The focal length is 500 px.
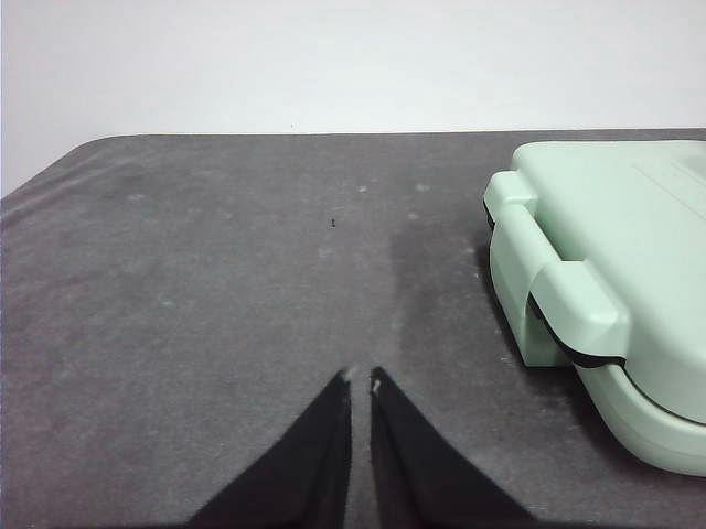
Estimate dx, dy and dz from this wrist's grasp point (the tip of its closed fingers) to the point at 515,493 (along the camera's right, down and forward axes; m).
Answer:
(0.070, 0.075, 0.108)

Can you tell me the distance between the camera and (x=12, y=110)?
0.673 metres

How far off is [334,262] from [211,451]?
18.7cm

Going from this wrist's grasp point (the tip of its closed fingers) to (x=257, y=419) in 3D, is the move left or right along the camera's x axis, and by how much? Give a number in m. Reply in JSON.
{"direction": "left", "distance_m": 0.056}

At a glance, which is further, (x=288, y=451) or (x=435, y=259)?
(x=435, y=259)

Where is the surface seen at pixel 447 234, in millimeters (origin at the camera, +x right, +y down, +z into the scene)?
(76, -27, 444)

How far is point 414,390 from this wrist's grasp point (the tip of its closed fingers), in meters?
0.169

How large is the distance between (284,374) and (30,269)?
9.73 inches

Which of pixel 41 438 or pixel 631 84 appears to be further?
pixel 631 84

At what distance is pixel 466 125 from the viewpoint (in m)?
0.703

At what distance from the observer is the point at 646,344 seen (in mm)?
205

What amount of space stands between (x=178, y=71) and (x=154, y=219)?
11.02 inches

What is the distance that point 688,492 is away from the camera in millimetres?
229

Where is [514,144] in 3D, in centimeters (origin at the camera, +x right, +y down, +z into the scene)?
(19.8, -15.5, 64.9)

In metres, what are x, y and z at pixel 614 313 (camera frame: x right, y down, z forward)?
(0.109, 0.021, 0.217)

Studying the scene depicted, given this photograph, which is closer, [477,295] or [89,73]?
[477,295]

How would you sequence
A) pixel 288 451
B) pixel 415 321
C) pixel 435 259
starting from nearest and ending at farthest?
1. pixel 288 451
2. pixel 415 321
3. pixel 435 259

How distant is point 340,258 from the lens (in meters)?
0.410

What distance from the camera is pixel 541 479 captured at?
0.237 metres

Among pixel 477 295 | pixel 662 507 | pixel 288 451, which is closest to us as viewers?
pixel 288 451

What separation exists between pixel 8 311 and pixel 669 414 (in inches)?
15.70

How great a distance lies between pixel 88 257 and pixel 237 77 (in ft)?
1.148

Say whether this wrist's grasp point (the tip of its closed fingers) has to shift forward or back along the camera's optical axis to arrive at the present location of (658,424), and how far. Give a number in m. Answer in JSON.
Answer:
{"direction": "forward", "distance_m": 0.079}

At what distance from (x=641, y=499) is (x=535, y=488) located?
47 millimetres

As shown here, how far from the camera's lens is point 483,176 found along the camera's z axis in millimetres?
556

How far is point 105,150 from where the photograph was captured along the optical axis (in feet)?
2.150

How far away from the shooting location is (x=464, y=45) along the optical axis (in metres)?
0.648
